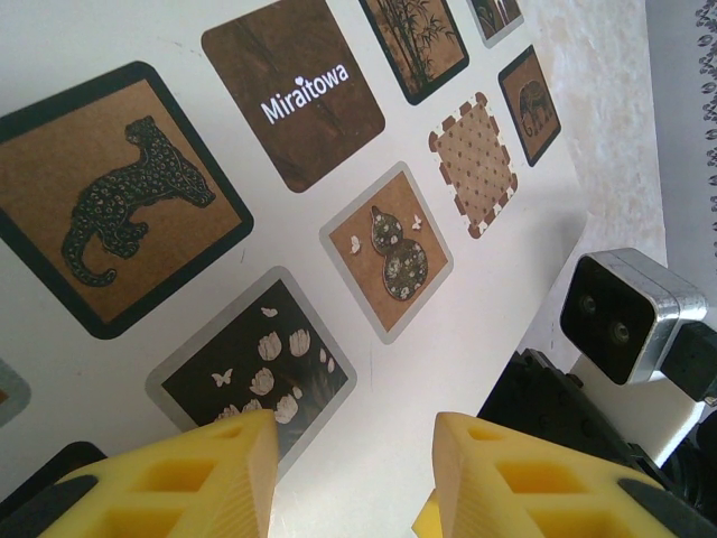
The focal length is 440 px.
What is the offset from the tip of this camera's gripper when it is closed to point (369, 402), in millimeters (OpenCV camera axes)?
(4, 0, 23)

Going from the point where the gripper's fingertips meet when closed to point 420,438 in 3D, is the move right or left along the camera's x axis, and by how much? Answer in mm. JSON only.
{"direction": "right", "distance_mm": 20}

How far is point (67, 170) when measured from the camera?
0.074 metres

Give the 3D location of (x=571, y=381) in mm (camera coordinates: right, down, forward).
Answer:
(97, 48, 192)

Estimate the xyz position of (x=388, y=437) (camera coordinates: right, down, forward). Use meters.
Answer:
(0.010, 0.045, 0.121)

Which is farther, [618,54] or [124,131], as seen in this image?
[618,54]

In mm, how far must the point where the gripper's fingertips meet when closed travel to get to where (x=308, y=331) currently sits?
26

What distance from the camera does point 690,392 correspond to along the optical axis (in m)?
0.155

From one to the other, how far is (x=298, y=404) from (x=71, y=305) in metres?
0.052

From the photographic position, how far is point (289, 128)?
103 millimetres

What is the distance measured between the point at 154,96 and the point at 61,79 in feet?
0.049

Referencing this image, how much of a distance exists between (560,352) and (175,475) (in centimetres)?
35.8

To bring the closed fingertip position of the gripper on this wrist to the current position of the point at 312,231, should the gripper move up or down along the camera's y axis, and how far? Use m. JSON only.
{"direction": "up", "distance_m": 0.044}

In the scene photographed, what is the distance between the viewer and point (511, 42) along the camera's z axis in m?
0.168

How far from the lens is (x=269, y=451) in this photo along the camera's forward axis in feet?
0.282

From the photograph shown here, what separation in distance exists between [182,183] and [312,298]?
3.9cm

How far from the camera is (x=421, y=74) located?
0.436 ft

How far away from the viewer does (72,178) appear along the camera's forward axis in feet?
0.245

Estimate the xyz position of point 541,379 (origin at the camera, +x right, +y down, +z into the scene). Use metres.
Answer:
(0.086, 0.048, 0.199)

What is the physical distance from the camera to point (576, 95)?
16.01 inches

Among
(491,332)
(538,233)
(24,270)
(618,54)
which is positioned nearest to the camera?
(24,270)

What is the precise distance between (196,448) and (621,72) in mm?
583

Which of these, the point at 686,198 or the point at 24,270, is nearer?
the point at 24,270

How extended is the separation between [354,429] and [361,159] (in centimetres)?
7.0

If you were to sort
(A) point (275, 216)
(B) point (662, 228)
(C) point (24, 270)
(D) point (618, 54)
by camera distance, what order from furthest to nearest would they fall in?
1. (B) point (662, 228)
2. (D) point (618, 54)
3. (A) point (275, 216)
4. (C) point (24, 270)

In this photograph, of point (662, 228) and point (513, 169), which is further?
point (662, 228)

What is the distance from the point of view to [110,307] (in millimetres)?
78
